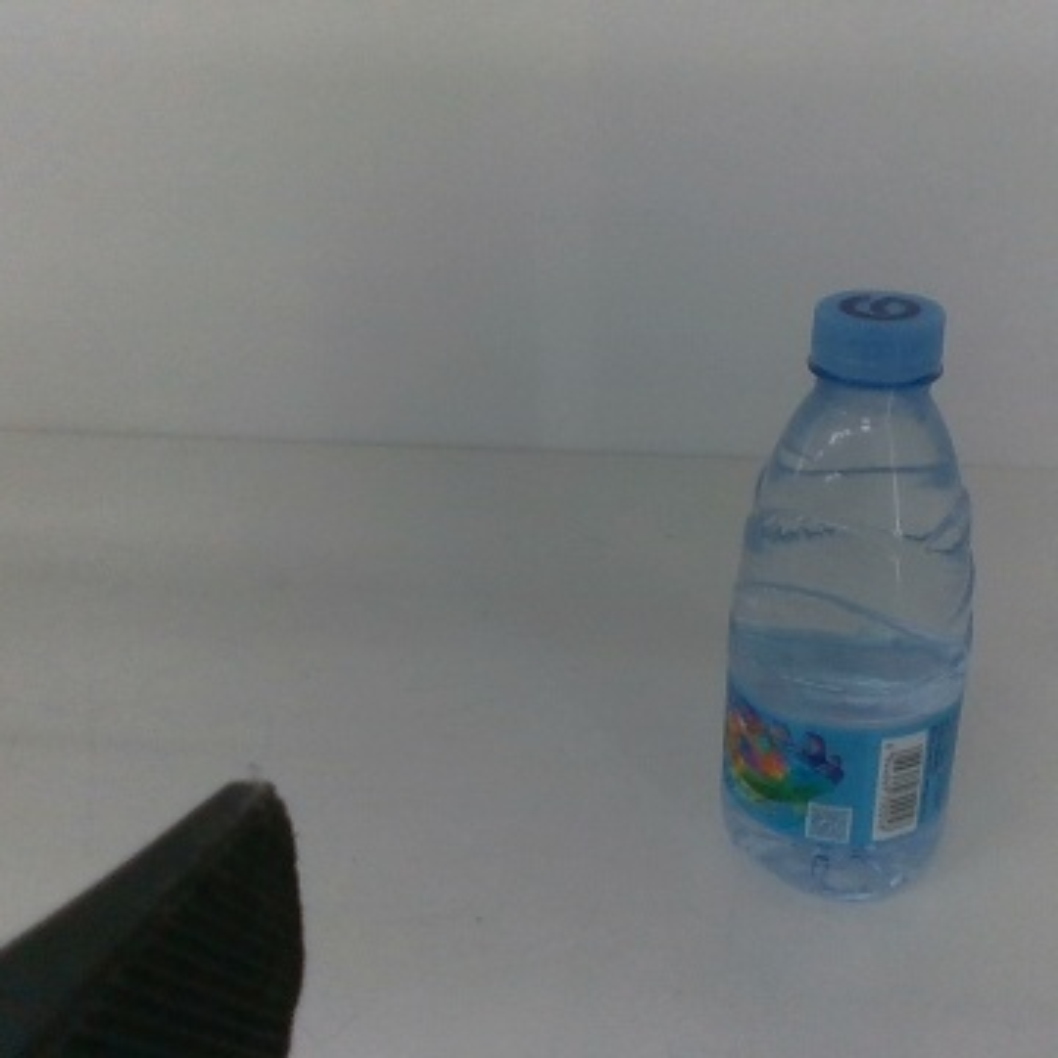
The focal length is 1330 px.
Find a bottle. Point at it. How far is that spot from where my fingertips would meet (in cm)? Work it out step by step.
Where the fingertips would meet: at (707, 884), depth: about 11.9 cm
Bottle: at (856, 618), depth: about 34.2 cm
Forward = object depth - fingertip depth = 34.2 - 11.9 = 22.3 cm
Right of the fingertips: about 5.1 cm
Down from the fingertips: about -0.9 cm
Distance = sqrt(forward^2 + right^2 + down^2) = sqrt(22.3^2 + 5.1^2 + (-0.9)^2) = 22.9 cm
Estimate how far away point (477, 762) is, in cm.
44.1
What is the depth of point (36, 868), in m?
0.39
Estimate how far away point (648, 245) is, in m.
0.60
